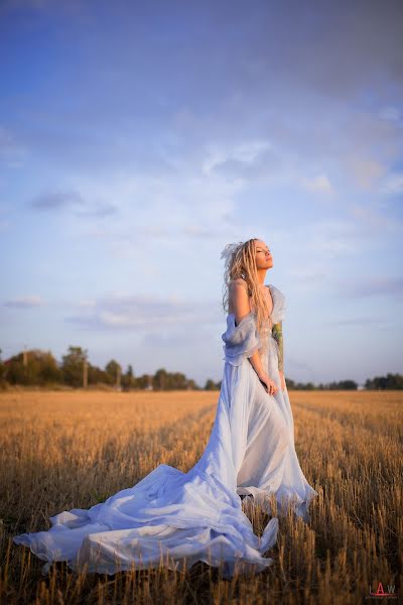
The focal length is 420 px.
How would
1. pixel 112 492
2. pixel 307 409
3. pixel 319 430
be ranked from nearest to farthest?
pixel 112 492 < pixel 319 430 < pixel 307 409

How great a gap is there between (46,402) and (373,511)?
82.8ft

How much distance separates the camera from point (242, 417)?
12.8 feet

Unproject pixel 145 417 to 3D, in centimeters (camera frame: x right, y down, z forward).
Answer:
(-198, 409, 1502)

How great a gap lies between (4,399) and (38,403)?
17.6ft

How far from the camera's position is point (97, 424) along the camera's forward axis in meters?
12.6

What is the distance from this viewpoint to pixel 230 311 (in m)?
4.29

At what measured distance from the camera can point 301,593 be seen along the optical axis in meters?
2.57

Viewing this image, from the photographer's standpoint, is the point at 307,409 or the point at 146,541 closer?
the point at 146,541

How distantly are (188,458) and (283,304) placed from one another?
122 inches

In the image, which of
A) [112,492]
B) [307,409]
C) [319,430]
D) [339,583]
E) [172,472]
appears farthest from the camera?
[307,409]

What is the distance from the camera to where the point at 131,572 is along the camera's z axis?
8.86 ft

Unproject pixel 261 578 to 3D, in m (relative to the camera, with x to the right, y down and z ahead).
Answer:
(0.38, 1.75, 2.69)

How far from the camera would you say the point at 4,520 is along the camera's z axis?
13.2 feet

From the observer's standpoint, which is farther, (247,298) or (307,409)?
(307,409)

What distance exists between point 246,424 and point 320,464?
2.18 metres

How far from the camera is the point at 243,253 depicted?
14.0 ft

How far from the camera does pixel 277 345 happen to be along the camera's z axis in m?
4.43

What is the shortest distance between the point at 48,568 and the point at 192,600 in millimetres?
985

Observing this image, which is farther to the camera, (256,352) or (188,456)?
(188,456)

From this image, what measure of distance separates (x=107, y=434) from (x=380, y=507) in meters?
7.55

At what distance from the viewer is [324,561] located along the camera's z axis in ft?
9.64

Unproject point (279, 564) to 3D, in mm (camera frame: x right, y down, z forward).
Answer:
(525, 1757, 2844)
